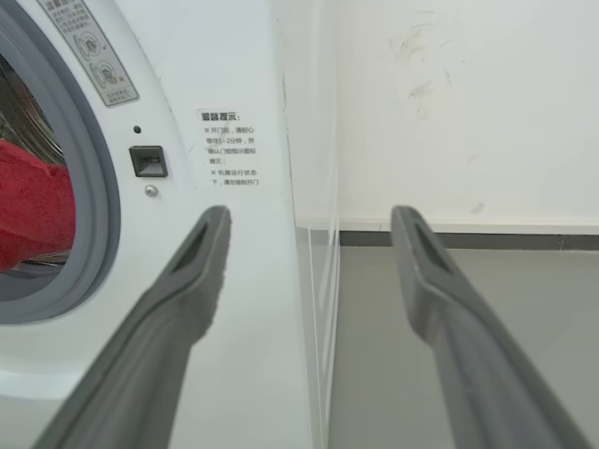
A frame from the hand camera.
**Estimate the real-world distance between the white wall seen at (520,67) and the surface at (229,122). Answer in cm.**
Roughly 71.4 cm.

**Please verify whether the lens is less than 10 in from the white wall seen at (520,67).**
No

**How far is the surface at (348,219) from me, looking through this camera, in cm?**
The camera is 96.7 cm from the surface at (348,219).

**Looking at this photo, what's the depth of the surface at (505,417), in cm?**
6.6 cm, roughly.

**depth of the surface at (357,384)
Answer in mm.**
Close to 680 mm.

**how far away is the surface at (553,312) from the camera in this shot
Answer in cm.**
It's roughly 77.0 cm from the lens.

